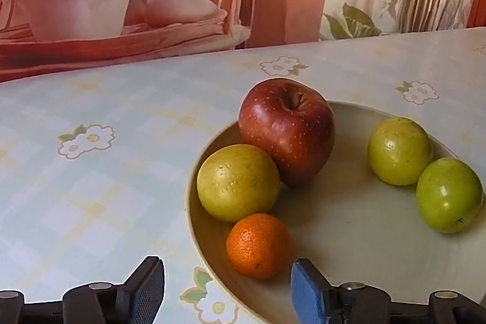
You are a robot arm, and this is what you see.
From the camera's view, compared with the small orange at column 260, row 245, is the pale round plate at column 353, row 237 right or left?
right
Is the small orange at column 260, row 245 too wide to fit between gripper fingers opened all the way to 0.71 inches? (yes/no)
yes
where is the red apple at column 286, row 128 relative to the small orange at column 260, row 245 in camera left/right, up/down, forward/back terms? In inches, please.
0.7 right / 2.5 up / 1.4 forward
